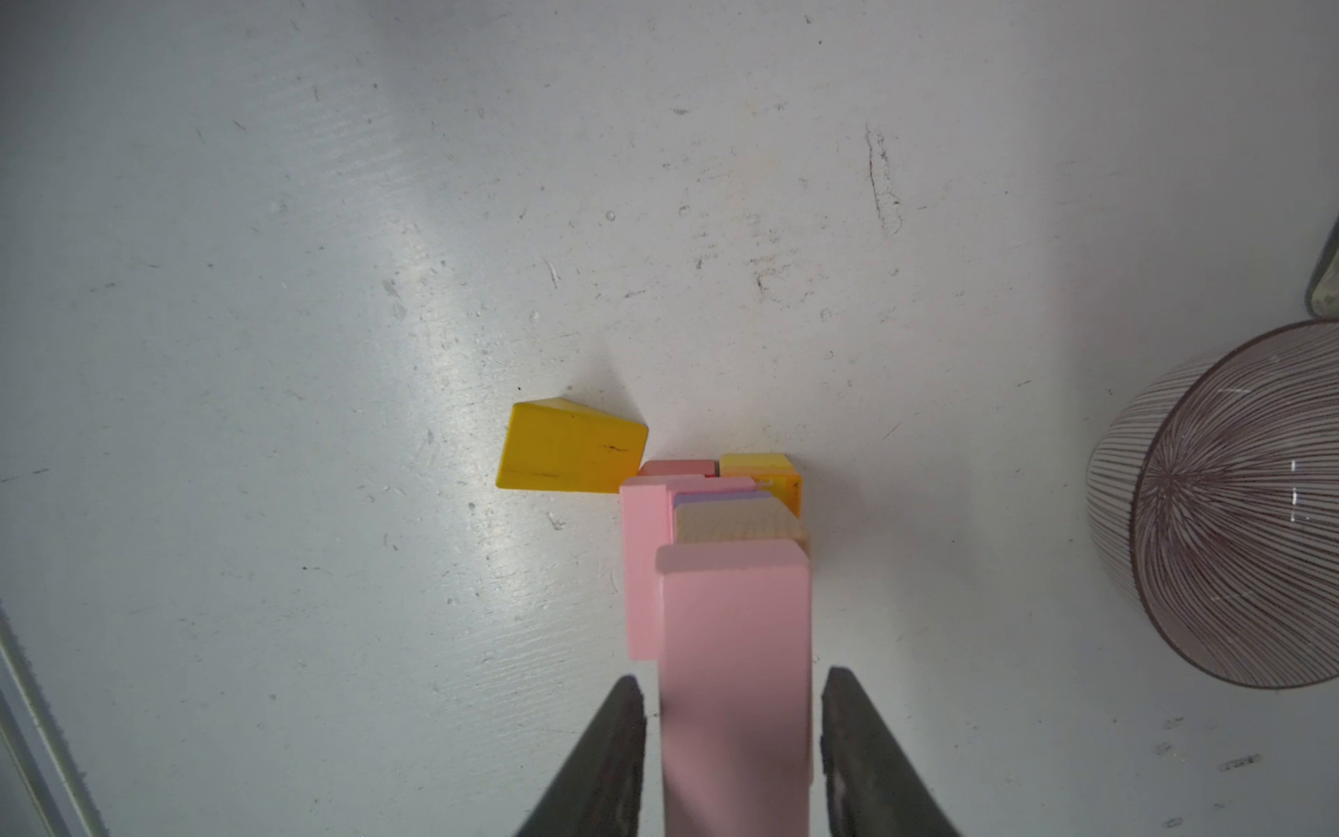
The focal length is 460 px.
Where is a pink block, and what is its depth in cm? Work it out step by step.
Position in the image: (736, 672)
Edge pixels: (660, 690), (810, 688)
Span in the image = √((810 − 660)² + (690 − 688)²) = 150 px
Physical span ≈ 2.8 cm
Distance from the camera = focal length × physical span / span in the image = 460 × 2.8 / 150 = 8.6 cm
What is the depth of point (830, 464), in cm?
20.2
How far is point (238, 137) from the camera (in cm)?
18.6
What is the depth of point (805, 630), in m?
0.087
